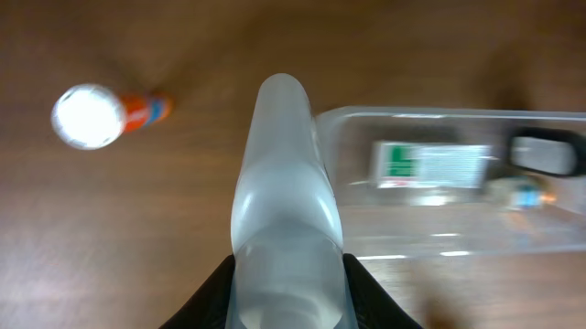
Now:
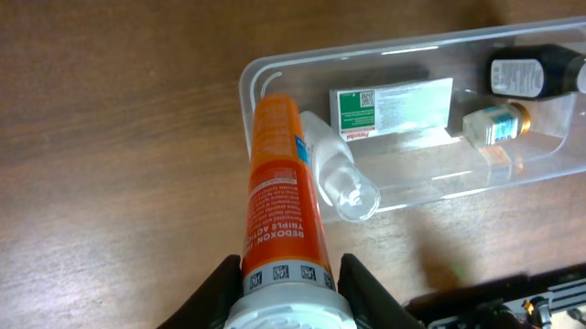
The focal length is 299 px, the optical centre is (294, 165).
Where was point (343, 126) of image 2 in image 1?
[385, 174]
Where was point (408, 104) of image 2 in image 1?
[445, 163]
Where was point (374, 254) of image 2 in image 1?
hidden
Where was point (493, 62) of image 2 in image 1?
[519, 138]
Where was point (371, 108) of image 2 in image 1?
[413, 161]
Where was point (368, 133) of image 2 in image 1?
[408, 183]
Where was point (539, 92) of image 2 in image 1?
[566, 171]
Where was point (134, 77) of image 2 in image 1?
[209, 96]
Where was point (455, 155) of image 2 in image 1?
[479, 216]
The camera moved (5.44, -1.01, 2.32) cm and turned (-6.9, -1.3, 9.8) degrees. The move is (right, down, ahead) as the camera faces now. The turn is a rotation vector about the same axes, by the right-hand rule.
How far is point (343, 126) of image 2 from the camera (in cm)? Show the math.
Match in image 1: (385, 174)
Lens distortion: small
Corrected for the turn = (385, 174) rotated by (6.9, 1.3, -9.8) degrees = (390, 122)
Shift in x = 390 - 343 = 47 px
Pixels from centre = 390 - 294 = 96 px
Depth = (focal length · move right - pixels from centre · move ahead) / shift = (299 · 5.44 - 96 · 2.32) / 47 = (1626.56 - 222.72) / 47 = 1403.84 / 47 = 29.9 cm
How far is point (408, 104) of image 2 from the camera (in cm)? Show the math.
Match in image 1: (445, 163)
Lens distortion: small
Corrected for the turn = (445, 163) rotated by (6.9, 1.3, -9.8) degrees = (450, 100)
Shift in x = 450 - 408 = 42 px
Pixels from centre = 450 - 294 = 156 px
Depth = (focal length · move right - pixels from centre · move ahead) / shift = (299 · 5.44 - 156 · 2.32) / 42 = (1626.56 - 361.92) / 42 = 1264.64 / 42 = 30.1 cm
